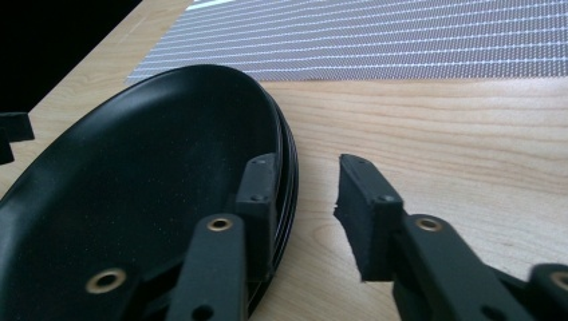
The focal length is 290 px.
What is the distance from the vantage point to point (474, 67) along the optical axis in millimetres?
174

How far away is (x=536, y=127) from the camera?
0.14m

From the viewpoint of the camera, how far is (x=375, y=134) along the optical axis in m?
0.17

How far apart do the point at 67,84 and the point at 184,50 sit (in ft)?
0.77

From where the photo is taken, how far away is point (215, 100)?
0.20 m

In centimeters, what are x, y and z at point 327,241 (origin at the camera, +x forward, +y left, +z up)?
(14.9, -2.3, -4.2)

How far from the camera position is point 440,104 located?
0.17 metres

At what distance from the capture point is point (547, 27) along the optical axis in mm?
170

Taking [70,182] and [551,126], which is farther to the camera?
[70,182]

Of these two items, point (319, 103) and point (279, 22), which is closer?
point (319, 103)

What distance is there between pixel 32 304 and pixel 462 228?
23.9 cm

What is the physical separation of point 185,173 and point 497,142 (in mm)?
180

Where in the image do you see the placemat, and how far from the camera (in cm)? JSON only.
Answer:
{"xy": [402, 40], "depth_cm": 21.1}

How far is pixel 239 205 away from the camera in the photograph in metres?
0.07

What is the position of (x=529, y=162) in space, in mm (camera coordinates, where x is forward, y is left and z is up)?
(133, -113, -1)

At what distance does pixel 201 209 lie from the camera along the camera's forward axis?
175 mm

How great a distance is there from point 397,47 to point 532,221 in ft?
0.46

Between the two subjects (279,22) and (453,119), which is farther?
(279,22)

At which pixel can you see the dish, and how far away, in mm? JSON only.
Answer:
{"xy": [134, 186], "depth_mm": 206}
